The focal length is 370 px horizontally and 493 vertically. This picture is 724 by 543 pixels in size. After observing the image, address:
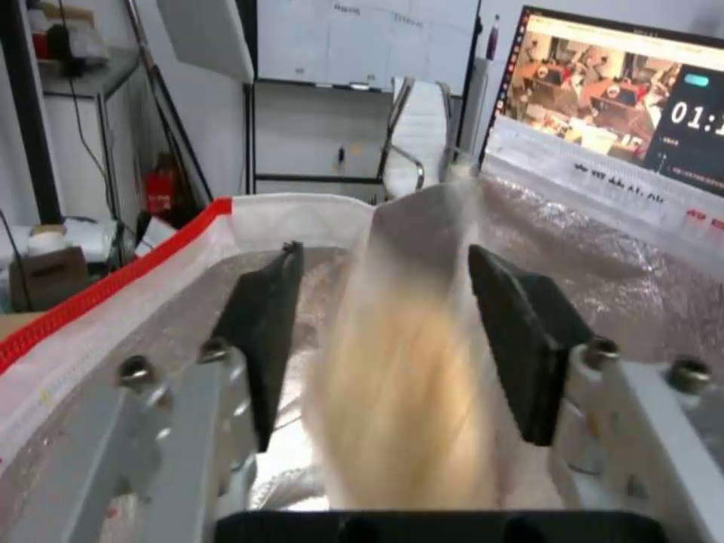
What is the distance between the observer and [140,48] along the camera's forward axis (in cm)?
230.9

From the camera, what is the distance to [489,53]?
3224mm

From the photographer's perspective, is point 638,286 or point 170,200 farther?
point 170,200

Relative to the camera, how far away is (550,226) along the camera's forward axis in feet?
0.833

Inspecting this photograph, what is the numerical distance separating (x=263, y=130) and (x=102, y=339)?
2.879 metres

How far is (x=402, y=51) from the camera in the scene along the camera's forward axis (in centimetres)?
283.3

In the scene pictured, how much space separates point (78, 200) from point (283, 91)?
1.639 meters

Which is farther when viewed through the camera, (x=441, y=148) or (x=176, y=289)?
(x=441, y=148)

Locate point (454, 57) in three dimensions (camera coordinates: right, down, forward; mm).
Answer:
(758, -1326, 3052)

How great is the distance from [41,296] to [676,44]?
161.9 centimetres

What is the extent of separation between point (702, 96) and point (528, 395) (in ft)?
4.073

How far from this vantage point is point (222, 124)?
2.695 metres

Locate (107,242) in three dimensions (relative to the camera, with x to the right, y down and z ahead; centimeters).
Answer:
(-76.3, -6.0, 108.2)

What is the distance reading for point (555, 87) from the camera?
3.666 ft

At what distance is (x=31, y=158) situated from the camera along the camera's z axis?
3.452ft

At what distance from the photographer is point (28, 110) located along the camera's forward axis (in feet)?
3.325

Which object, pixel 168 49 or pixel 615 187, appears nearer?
pixel 615 187

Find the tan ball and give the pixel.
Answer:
(408, 378)
